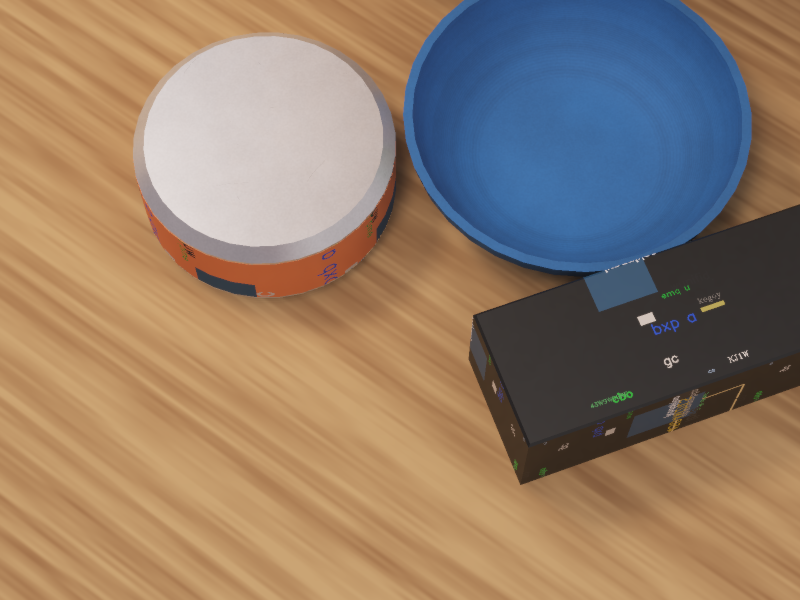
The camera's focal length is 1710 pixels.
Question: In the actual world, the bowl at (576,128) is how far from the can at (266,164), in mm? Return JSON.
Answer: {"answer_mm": 112}

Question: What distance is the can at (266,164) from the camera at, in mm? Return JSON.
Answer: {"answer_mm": 545}

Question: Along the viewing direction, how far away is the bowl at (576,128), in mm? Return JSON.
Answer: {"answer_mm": 586}

